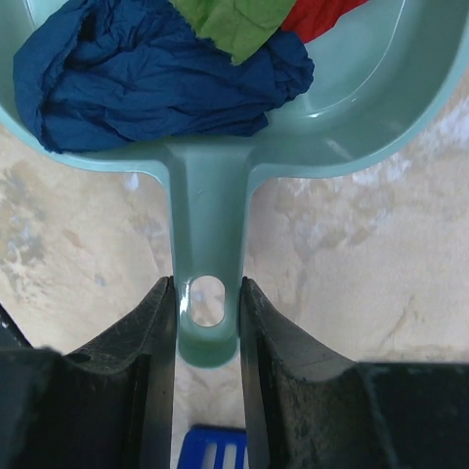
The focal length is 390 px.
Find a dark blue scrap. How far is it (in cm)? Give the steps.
Location: (112, 73)
Edge pixels: (14, 76), (312, 76)
Size in the image = 312 - 14 = 298 px
Real size ≈ 8.4 cm
Distance from the camera = focal length * real size / size in the image = 390 * 8.4 / 298 = 11.0 cm
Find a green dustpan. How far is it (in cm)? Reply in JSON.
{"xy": [391, 63], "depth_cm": 12.1}
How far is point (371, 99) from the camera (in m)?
0.125
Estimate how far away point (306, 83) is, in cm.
11.5
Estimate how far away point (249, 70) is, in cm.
10.9
